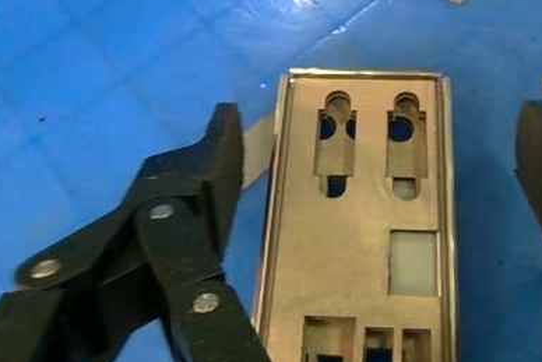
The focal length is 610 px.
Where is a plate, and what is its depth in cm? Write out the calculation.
Pixel: (361, 215)
Edges: (266, 231), (453, 228)
Span in pixels = sqrt((453 - 266)**2 + (231 - 228)**2) = 187 px
Actual span ~ 4.8 cm
Distance = focal length * actual span / span in pixels = 610 * 4.8 / 187 = 15.7 cm
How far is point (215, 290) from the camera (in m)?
0.093
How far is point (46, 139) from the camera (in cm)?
18.7
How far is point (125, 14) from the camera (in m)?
0.210
